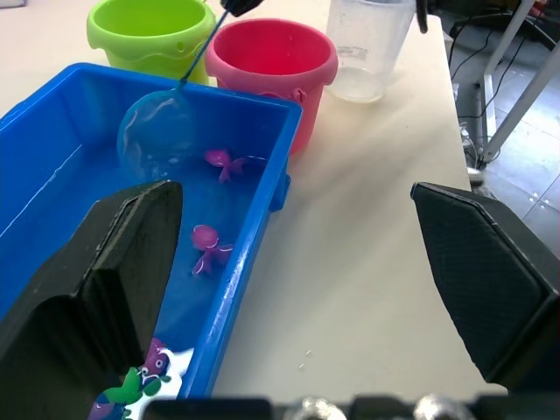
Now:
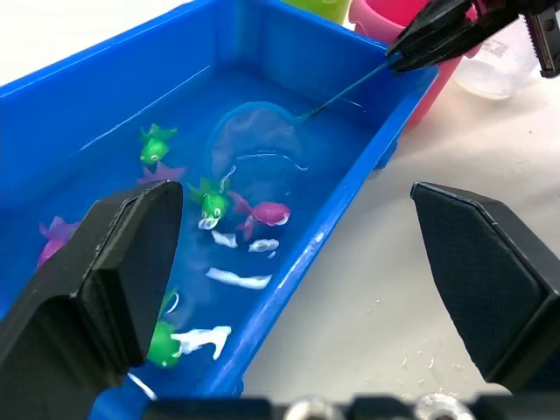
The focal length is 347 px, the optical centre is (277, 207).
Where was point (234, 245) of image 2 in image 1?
hidden
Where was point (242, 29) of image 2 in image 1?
[100, 105]
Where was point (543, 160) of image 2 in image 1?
[424, 151]
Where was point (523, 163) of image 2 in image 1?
[408, 158]
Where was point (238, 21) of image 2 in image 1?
[93, 98]
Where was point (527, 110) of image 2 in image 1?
[400, 107]
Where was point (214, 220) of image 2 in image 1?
hidden
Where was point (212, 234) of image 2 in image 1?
hidden
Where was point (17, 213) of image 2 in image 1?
out of view
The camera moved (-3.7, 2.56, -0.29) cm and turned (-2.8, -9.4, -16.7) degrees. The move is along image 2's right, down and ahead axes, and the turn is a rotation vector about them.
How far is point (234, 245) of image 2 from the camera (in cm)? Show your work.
In image 1: hidden, so can't triangulate
Depth ≈ 22.0 cm
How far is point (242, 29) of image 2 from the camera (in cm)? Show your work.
In image 1: (100, 105)
Lens distortion: small
With the camera's turn undone = (100, 105) rotated by (2.8, 9.4, 16.7) degrees = (200, 56)
Parallax in x = 200 - 242 = -42 px
Pixels from centre = 200 - 277 = -77 px
Depth = (focal length * move right - pixels from centre * move ahead) / parallax = (347 * (-3.7) - (-77) * (-0.29)) / (-42) = (-1283.9 - 22.33) / (-42) = -1306.23 / (-42) = 31.1 cm
